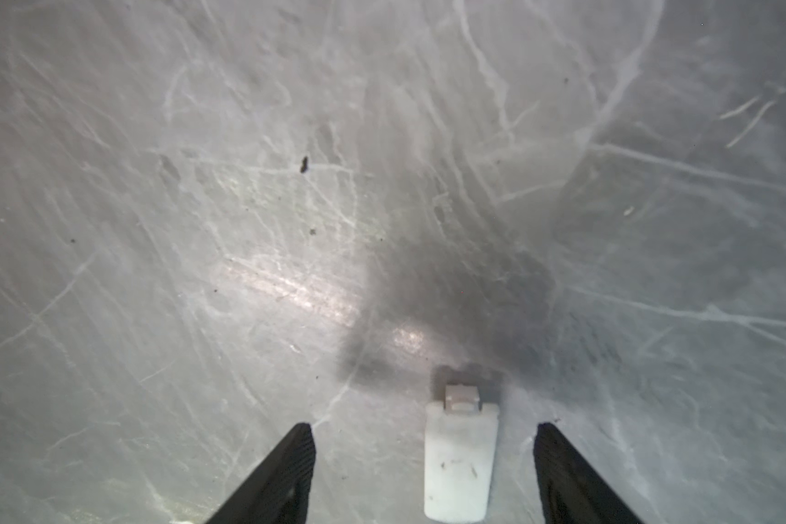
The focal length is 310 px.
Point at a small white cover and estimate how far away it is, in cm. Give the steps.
Pixel: (459, 466)
Opposite edges: (424, 452), (494, 455)
Span in the image = √((494 − 424)² + (455 − 452)²) = 70 px
Real span ≈ 2.5 cm
Distance = focal length × real span / span in the image = 310 × 2.5 / 70 = 11.1 cm
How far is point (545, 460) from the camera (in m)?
0.09
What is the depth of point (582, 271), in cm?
9.4
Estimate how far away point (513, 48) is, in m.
0.08
